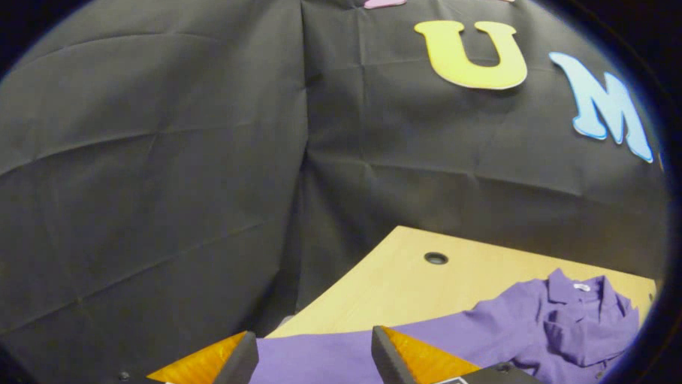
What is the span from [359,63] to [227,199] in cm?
67.6

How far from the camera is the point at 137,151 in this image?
0.440 metres

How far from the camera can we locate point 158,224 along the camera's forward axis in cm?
49.3

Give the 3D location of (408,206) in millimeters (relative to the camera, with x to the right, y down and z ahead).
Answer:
(207, 45, 718)

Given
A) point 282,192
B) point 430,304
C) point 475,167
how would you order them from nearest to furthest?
point 430,304 < point 475,167 < point 282,192

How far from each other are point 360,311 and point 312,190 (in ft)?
2.207

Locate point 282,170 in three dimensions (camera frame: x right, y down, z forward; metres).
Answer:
(-0.211, -0.093, 0.848)

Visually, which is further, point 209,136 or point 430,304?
point 209,136

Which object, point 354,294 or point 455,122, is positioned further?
point 455,122

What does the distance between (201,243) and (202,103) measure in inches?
18.76

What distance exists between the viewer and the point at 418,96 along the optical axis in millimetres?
627

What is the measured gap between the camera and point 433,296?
0.348 metres

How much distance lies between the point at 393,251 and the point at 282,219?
480 millimetres

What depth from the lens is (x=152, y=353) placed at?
401 millimetres

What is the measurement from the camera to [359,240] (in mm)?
868

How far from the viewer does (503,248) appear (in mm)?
529

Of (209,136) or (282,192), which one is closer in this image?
(209,136)

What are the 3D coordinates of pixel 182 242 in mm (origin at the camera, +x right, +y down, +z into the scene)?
(-443, 148, 551)

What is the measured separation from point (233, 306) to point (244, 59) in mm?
991

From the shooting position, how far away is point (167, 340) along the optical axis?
461mm

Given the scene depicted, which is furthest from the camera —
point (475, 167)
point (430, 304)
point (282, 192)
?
point (282, 192)

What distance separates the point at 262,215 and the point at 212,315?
44.0 centimetres

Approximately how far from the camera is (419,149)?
660 mm
